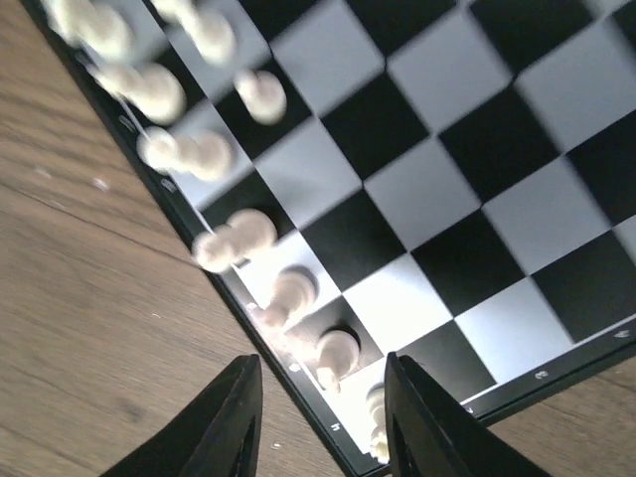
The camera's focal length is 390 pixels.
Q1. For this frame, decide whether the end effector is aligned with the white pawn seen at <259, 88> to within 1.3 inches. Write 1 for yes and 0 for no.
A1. 0

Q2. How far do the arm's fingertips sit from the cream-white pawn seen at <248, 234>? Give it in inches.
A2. 2.6 inches

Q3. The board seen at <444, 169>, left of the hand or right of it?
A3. Right

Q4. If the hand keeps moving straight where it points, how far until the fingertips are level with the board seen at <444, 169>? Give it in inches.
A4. 2.8 inches

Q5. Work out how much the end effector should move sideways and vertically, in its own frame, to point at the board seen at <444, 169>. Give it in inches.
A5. Right: 1.8 inches / up: 1.3 inches

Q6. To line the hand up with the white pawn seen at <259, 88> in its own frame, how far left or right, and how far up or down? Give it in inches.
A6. Left: 0.9 inches / up: 2.4 inches

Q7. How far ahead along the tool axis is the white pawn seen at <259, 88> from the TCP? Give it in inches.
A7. 3.3 inches

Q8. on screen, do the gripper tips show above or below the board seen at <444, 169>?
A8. Below

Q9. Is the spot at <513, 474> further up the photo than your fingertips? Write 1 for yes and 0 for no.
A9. 0

